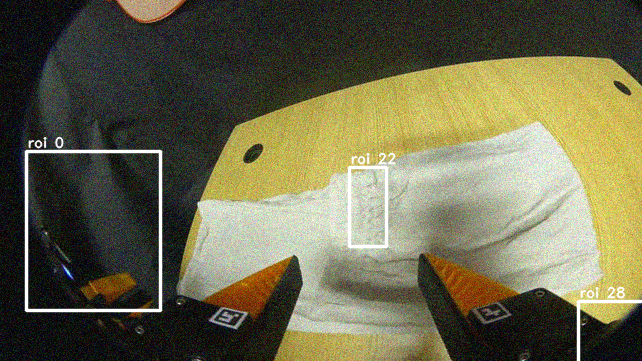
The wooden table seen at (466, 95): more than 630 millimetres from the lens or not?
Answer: No.
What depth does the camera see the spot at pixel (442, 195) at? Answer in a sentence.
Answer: I'd say 217 millimetres.
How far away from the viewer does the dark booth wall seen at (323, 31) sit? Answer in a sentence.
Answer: The depth is 301 millimetres.
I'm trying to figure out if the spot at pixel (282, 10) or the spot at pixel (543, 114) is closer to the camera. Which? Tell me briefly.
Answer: Going with the spot at pixel (543, 114).
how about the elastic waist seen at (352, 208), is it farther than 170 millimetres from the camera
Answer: Yes.
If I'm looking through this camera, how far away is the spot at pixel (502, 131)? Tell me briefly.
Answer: Somewhere near 232 millimetres.
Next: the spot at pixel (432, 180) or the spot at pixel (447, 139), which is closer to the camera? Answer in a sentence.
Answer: The spot at pixel (432, 180) is the nearer one.
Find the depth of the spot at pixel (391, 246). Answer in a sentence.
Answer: The spot at pixel (391, 246) sits about 215 millimetres away.
